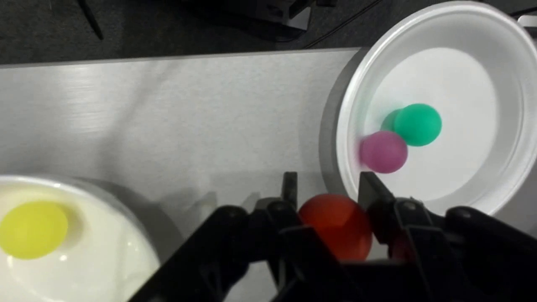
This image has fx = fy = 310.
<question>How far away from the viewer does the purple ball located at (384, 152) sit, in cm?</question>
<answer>The depth is 26.9 cm.</answer>
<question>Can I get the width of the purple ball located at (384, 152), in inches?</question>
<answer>Close to 1.7 in.</answer>
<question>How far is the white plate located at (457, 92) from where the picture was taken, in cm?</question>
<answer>31.0 cm from the camera.</answer>
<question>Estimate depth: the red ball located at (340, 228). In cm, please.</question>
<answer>Looks like 14.9 cm.</answer>
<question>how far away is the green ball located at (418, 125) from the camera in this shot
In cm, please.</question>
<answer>Depth: 27.5 cm.</answer>
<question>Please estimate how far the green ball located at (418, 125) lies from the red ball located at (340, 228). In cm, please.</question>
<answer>17.1 cm or so.</answer>
